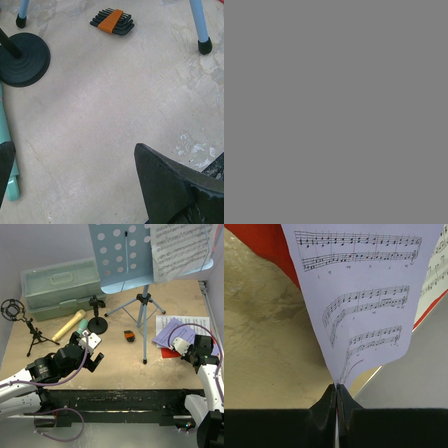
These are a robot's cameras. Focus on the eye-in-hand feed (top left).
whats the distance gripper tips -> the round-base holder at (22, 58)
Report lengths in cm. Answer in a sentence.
The Euclidean distance from the gripper fingertips to the round-base holder at (22, 58) is 27.7 cm.
